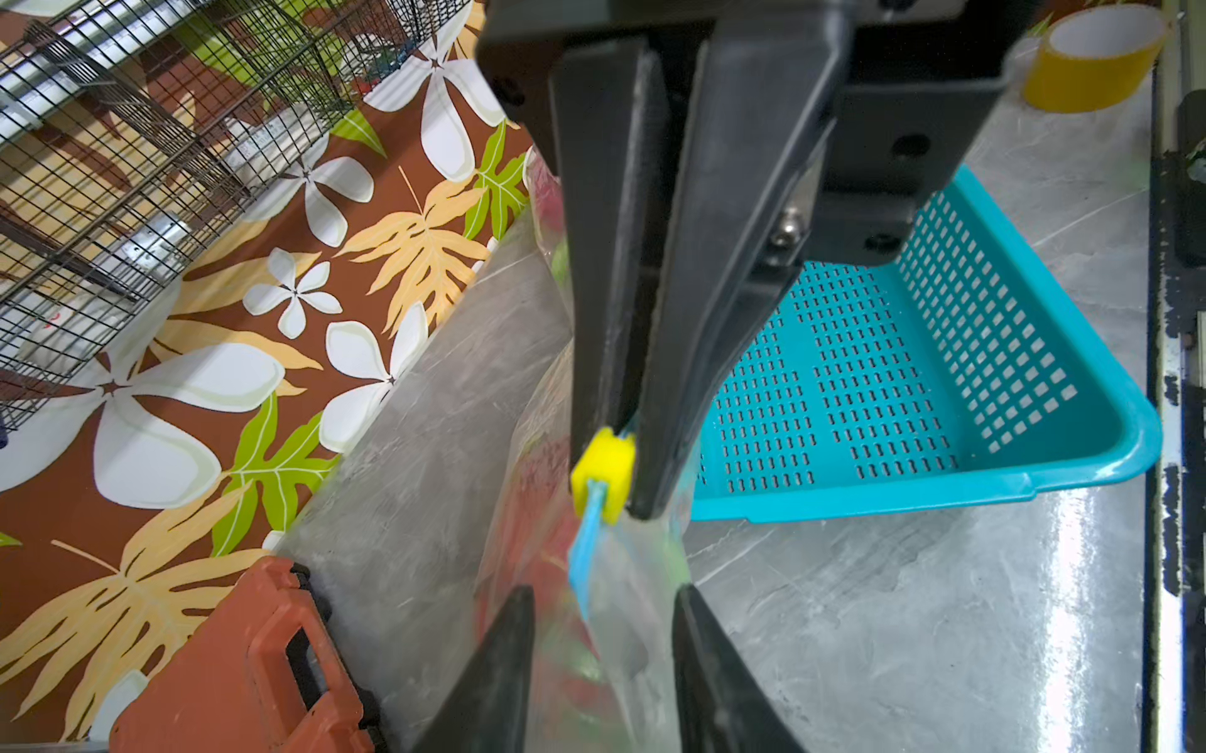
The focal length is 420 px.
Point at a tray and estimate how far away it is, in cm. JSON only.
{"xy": [914, 364], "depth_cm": 36.3}
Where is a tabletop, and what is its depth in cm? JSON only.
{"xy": [914, 620], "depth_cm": 28.2}
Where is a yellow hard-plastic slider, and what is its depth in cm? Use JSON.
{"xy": [603, 472], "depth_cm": 7.5}
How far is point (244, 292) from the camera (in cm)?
46.7
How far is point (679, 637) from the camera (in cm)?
8.8
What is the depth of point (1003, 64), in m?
0.07
